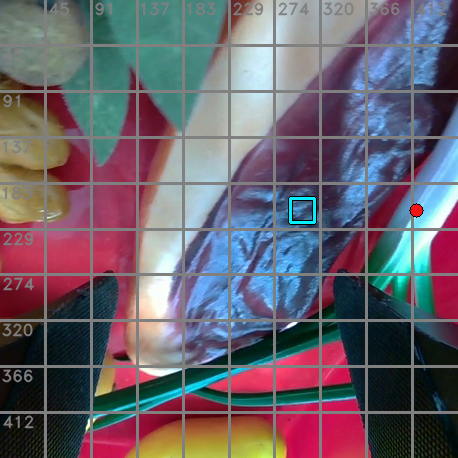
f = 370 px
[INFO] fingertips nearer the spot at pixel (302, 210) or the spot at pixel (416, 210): the spot at pixel (302, 210)
